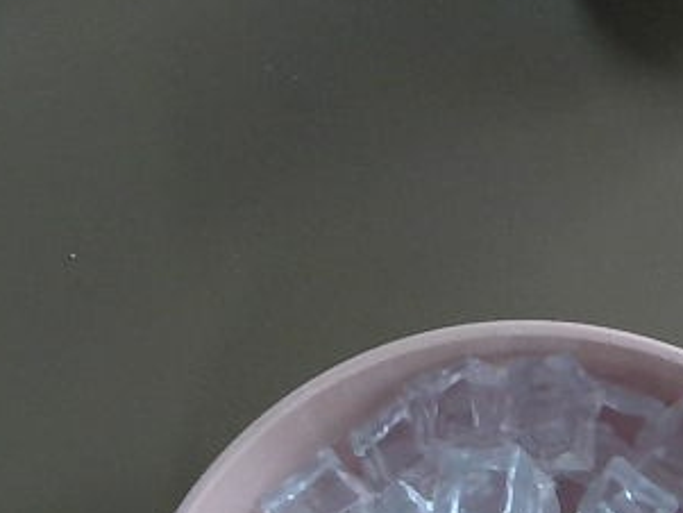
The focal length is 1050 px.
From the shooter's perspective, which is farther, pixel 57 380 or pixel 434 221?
pixel 57 380

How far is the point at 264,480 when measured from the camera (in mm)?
283

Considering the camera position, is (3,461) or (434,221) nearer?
(434,221)

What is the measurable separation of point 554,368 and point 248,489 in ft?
0.280

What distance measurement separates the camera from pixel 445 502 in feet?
0.904

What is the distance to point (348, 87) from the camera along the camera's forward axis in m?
0.356

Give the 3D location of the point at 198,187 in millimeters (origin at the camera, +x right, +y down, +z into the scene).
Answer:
(-48, -24, 367)

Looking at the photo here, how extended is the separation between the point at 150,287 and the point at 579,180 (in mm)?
150

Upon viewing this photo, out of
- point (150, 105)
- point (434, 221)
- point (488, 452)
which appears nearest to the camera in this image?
point (488, 452)

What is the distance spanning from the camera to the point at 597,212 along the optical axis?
33.1cm

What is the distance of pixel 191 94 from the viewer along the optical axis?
370 millimetres

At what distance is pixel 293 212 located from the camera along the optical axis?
1.174 ft

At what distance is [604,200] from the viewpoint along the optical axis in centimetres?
33.1

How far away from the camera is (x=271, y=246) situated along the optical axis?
35.9 centimetres

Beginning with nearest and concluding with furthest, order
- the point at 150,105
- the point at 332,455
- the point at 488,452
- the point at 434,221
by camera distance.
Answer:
1. the point at 488,452
2. the point at 332,455
3. the point at 434,221
4. the point at 150,105

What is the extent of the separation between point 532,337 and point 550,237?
9.9 centimetres

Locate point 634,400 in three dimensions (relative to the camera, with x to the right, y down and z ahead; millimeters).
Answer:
(78, 38, 273)

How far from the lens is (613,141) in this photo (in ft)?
1.086

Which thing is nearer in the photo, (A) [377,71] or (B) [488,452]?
(B) [488,452]

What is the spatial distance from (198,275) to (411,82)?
97mm

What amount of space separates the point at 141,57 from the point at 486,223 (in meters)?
0.135

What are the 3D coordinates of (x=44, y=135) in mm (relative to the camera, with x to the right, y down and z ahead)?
(-103, -43, 384)
